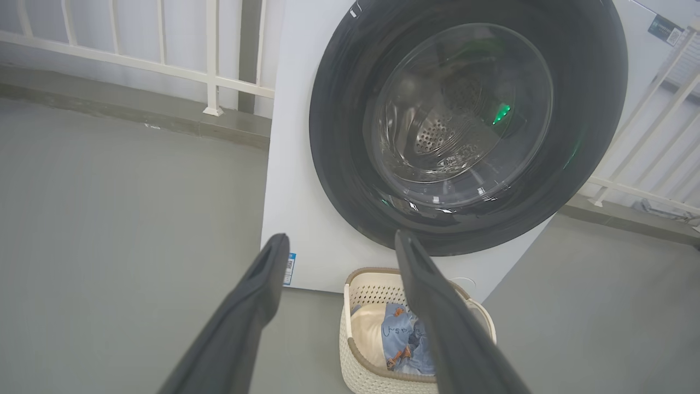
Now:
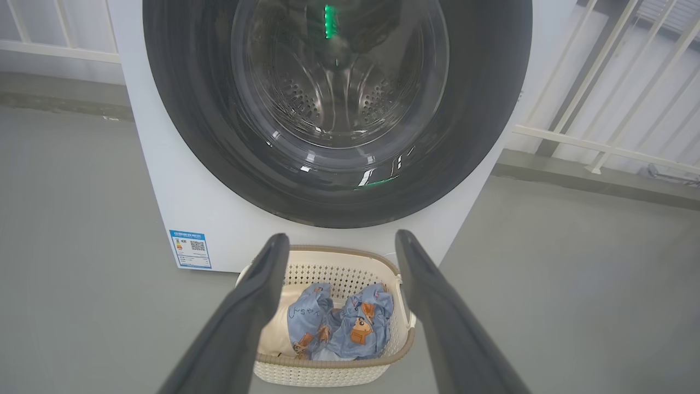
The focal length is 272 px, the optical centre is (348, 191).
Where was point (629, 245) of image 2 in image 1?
[632, 275]
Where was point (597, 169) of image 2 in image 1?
[599, 202]
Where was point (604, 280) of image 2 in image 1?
[616, 306]
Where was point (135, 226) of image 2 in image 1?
[204, 240]
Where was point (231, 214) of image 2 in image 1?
[326, 238]
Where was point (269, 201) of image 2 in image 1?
[373, 230]
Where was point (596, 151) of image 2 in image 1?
[599, 185]
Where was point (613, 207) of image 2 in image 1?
[614, 238]
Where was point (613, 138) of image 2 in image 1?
[615, 175]
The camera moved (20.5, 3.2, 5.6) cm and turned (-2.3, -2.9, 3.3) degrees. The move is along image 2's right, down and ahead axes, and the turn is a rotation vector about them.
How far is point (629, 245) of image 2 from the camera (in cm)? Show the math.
In image 1: (632, 275)
Lens distortion: too large to triangulate
Depth by eye ~ 97.2 cm
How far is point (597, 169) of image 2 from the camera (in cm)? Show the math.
In image 1: (599, 202)
Lens distortion: too large to triangulate
Depth by eye ~ 133.3 cm
